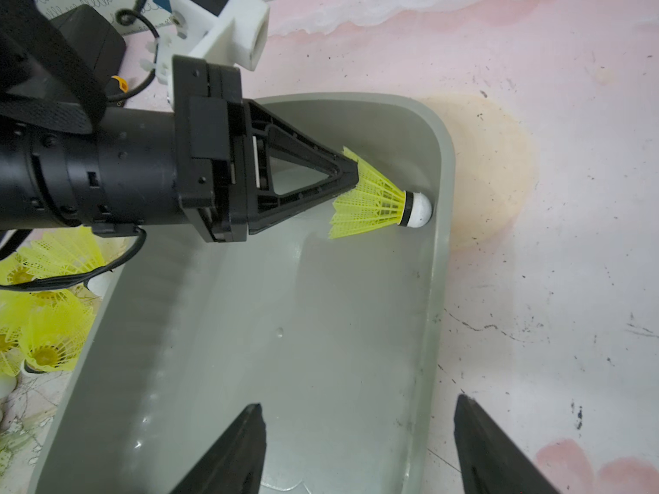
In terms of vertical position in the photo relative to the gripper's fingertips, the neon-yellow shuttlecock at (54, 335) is further up.
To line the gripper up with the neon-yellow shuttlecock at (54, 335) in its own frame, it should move 30.0 cm to the left and 10.7 cm down.
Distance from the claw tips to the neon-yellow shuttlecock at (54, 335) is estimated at 35.4 cm.
